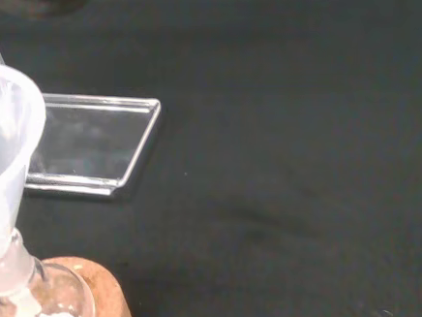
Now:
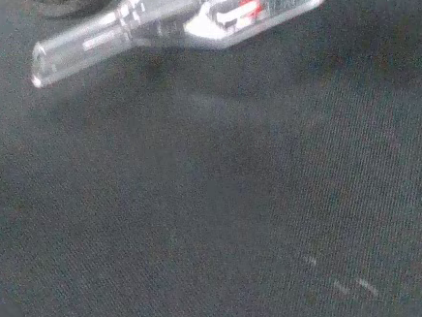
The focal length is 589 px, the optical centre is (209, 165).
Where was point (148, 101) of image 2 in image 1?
[256, 233]
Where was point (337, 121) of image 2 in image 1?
[361, 242]
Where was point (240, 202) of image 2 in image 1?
[320, 281]
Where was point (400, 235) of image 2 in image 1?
[403, 292]
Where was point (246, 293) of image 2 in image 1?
out of view
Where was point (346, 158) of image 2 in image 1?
[370, 259]
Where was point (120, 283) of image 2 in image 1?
out of view
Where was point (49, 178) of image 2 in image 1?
[207, 273]
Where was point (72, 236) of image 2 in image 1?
[229, 301]
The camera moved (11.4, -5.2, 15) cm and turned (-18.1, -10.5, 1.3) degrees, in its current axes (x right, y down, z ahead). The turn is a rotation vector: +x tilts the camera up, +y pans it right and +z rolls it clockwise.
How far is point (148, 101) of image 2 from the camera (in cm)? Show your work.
Same point in image 1: (256, 233)
Lens distortion: small
With the camera's turn undone = (256, 233) rotated by (18.1, 10.5, -1.3) degrees = (369, 41)
Parallax in x = 369 - 148 = 221 px
Pixels from centre = 369 - 209 = 160 px
Depth = (focal length * move right - pixels from centre * move ahead) / parallax = (589 * 11.4 - 160 * 15) / 221 = (6714.6 - 2400) / 221 = 4314.6 / 221 = 19.5 cm
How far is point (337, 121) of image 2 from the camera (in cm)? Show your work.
Same point in image 1: (361, 242)
Lens distortion: small
With the camera's turn undone = (361, 242) rotated by (18.1, 10.5, -1.3) degrees = (486, 47)
Parallax in x = 486 - 337 = 149 px
Pixels from centre = 486 - 209 = 277 px
Depth = (focal length * move right - pixels from centre * move ahead) / parallax = (589 * 11.4 - 277 * 15) / 149 = (6714.6 - 4155) / 149 = 2559.6 / 149 = 17.2 cm
